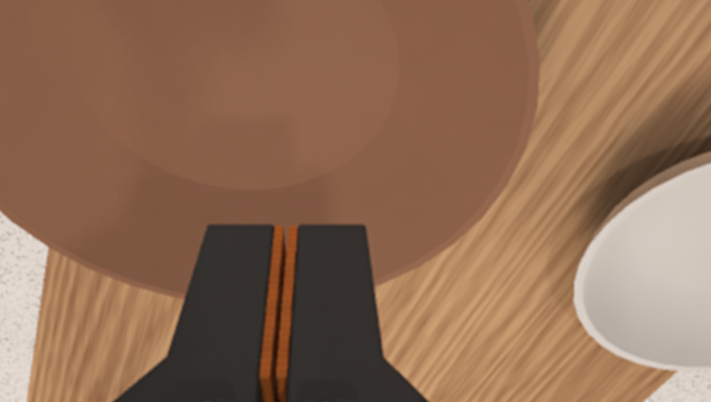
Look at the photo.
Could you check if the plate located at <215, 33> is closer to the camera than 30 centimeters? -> Yes.
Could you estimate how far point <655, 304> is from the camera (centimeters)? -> About 30.3 centimeters.
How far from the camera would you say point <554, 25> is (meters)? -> About 0.230 meters from the camera.
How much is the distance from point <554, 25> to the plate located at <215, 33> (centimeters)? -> Close to 10.1 centimeters.
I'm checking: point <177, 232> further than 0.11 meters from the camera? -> Yes.
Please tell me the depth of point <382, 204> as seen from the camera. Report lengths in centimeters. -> Close to 26.5 centimeters.
